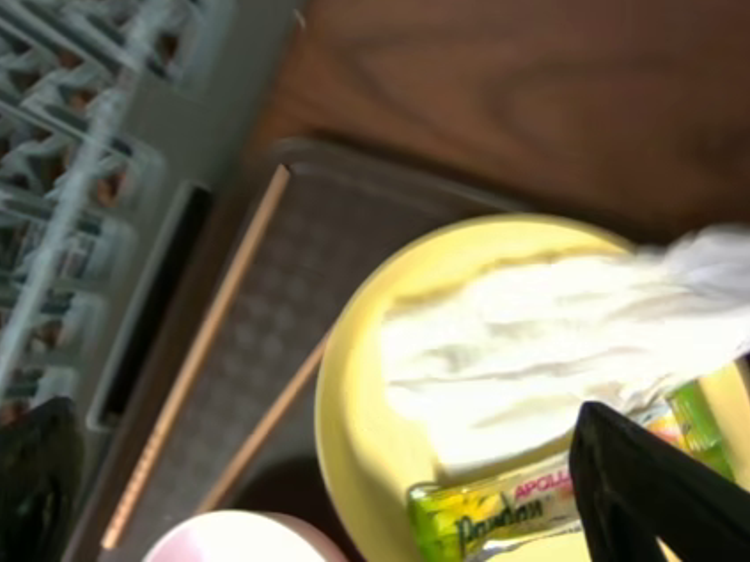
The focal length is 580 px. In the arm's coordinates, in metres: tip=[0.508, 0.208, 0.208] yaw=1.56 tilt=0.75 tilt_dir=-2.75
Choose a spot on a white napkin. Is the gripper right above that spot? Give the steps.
White napkin: at (575, 330)
Where the gripper would land: (455, 412)
Error right in the picture: about 0.054 m
Error up in the picture: about 0.036 m
Picture right, in the arm's axes = (cos(yaw), sin(yaw)) = (cos(1.56), sin(1.56)) = (0.011, 1.000)
Picture up, in the arm's axes = (-sin(yaw), cos(yaw)) = (-1.000, 0.011)
Move = error right * picture right + error up * picture up = 0.054 * (0.011, 1.000) + 0.036 * (-1.000, 0.011) = (-0.035, 0.054) m
Target = tip + move = (0.508, 0.208) + (-0.035, 0.054) = (0.473, 0.262) m
Length of the move = sqrt((-0.035)^2 + 0.054^2) = 0.064 m
Lined up (within 0.02 m)? 0.064 >= 0.02, so no
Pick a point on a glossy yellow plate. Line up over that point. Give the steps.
Glossy yellow plate: at (378, 458)
Where the gripper would land: (455, 412)
Error right in the picture: about -0.042 m
Error up in the picture: about -0.024 m
Picture right, in the arm's axes = (cos(yaw), sin(yaw)) = (cos(1.56), sin(1.56)) = (0.011, 1.000)
Picture up, in the arm's axes = (-sin(yaw), cos(yaw)) = (-1.000, 0.011)
Move = error right * picture right + error up * picture up = -0.042 * (0.011, 1.000) + (-0.024) * (-1.000, 0.011) = (0.024, -0.042) m
Target = tip + move = (0.508, 0.208) + (0.024, -0.042) = (0.532, 0.166) m
Length of the move = sqrt(0.024^2 + (-0.042)^2) = 0.048 m
Lined up before moving (within 0.02 m)? 0.048 >= 0.02, so no
